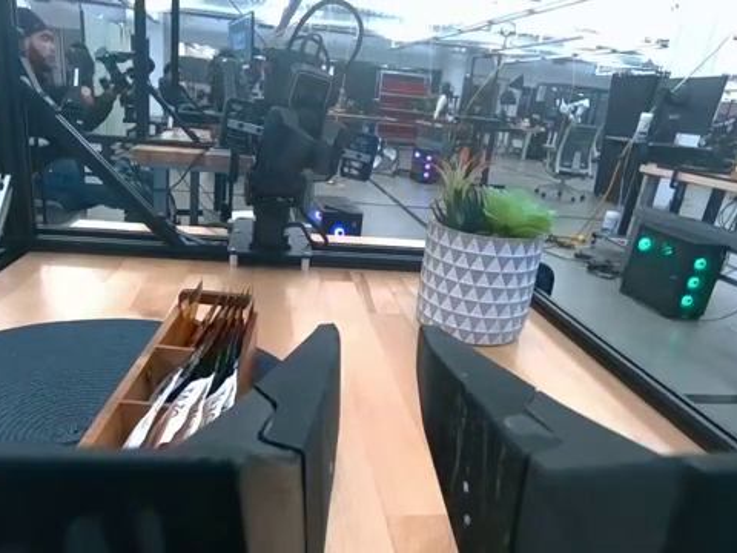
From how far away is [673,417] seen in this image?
47.8 cm

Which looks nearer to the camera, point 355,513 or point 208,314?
point 355,513

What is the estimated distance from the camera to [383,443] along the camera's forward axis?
0.390m

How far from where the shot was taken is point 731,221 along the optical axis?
11.591 ft

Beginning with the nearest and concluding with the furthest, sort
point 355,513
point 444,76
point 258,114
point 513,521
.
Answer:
point 513,521, point 355,513, point 258,114, point 444,76

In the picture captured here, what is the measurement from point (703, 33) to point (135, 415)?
4.720 meters

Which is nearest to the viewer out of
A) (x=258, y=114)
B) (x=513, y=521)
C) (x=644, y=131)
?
(x=513, y=521)

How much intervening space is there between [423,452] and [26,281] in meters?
0.520

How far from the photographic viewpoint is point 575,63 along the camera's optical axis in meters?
4.170

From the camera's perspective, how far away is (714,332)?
122.57 inches

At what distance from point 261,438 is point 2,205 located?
0.755m

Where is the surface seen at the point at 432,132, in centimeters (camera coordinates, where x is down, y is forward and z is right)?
(-119.9, 421.9, 52.2)

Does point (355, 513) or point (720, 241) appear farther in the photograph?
point (720, 241)

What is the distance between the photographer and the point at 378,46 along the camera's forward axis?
399.3cm

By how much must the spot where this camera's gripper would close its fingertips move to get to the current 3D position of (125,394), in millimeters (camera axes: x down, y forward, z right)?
(59, 206, -162)

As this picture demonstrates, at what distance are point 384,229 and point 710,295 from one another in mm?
2075

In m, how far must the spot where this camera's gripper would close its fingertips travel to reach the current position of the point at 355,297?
0.563

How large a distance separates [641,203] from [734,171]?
3.414 ft

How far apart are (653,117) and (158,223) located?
149.24 inches

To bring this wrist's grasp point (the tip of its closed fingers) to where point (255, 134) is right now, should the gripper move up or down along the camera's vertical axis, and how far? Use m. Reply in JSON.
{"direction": "up", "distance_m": 0.179}

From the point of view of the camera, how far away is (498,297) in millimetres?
557

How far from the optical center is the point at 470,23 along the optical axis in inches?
157.63

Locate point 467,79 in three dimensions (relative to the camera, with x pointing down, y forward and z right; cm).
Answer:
(-160.8, 413.2, 79.8)

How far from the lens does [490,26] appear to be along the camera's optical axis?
4027 millimetres

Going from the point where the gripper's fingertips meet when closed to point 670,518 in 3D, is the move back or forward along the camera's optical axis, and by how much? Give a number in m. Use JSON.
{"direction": "back", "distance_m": 0.069}

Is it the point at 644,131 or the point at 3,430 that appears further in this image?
the point at 644,131

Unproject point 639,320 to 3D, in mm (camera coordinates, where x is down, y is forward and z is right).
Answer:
(266, 3156, 1635)
